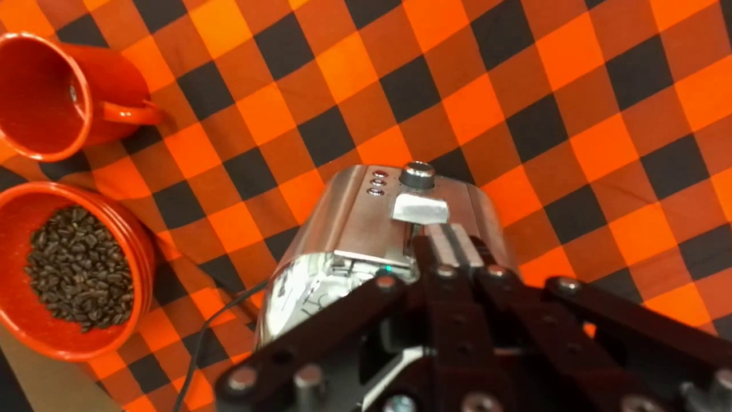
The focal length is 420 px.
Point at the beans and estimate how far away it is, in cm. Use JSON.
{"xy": [83, 269], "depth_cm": 39.1}
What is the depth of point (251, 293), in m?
0.411
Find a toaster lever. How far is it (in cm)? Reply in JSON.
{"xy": [420, 208], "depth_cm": 22.8}
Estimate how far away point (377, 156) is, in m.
0.363
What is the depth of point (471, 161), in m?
0.354
